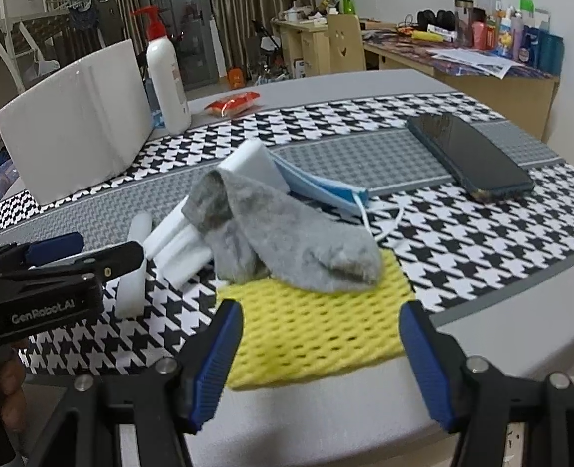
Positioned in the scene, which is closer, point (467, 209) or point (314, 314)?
point (314, 314)

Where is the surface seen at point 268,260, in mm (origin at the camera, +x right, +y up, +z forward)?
(-11, -16, 177)

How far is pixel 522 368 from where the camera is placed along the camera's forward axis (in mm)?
119

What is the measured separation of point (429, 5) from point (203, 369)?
71.42 inches

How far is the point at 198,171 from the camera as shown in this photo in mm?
322

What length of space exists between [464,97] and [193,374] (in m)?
0.54

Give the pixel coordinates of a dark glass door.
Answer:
[176,12]

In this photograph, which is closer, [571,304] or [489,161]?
[571,304]

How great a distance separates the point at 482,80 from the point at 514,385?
31.93 inches

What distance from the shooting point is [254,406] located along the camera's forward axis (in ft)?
0.45

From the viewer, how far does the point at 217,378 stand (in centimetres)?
8.6

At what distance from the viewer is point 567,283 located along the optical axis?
0.15 m

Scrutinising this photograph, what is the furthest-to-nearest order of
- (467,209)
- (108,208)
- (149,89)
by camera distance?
(149,89)
(108,208)
(467,209)

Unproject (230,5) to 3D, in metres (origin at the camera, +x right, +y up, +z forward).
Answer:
(-0.748, 2.664, 2.828)

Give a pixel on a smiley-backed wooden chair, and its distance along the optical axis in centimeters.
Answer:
(346, 42), 100.2 centimeters

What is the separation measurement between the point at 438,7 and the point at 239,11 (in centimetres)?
269.8

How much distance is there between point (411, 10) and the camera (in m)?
1.32

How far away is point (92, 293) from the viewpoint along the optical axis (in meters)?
0.12

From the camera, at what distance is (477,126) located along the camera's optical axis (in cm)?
32.8
